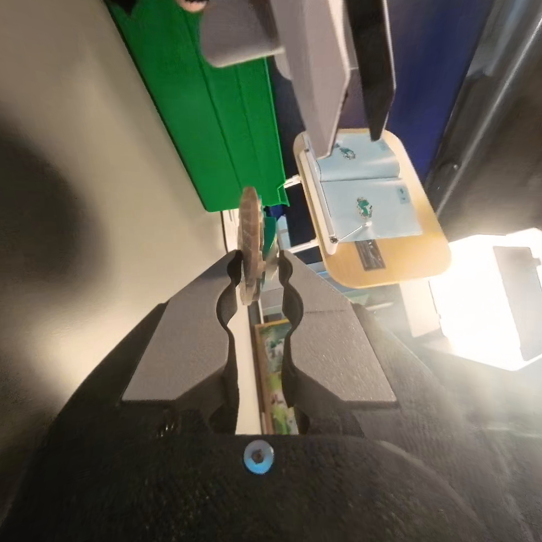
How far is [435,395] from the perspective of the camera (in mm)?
66

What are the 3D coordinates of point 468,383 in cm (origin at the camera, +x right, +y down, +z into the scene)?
(241.6, 140.4, 331.5)

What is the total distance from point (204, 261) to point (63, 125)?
172 mm

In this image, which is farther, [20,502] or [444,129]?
[444,129]

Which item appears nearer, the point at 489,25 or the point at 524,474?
the point at 489,25

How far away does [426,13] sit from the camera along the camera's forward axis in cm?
110.1

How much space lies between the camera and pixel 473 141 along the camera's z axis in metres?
2.533

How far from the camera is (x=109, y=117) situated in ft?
0.509

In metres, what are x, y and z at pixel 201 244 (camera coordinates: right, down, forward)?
(-0.077, -0.028, 0.276)

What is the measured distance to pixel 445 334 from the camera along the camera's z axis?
660mm

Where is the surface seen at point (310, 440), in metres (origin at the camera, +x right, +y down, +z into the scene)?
(0.008, 0.034, 0.052)

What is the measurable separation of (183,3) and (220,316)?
0.582ft

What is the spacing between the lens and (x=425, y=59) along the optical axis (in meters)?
1.235

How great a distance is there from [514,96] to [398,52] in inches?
69.54

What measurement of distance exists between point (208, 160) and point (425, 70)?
1508 mm

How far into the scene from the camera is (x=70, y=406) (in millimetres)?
60

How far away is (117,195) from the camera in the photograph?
0.145 meters

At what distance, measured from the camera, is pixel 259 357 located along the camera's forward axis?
0.452 metres

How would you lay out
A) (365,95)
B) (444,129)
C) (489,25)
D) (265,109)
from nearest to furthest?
(365,95)
(265,109)
(444,129)
(489,25)

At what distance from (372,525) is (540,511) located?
5360mm

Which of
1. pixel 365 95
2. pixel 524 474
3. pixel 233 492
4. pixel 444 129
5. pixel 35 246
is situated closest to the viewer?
pixel 233 492

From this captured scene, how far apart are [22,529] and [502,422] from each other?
4489mm

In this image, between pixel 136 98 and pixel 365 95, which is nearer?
pixel 365 95
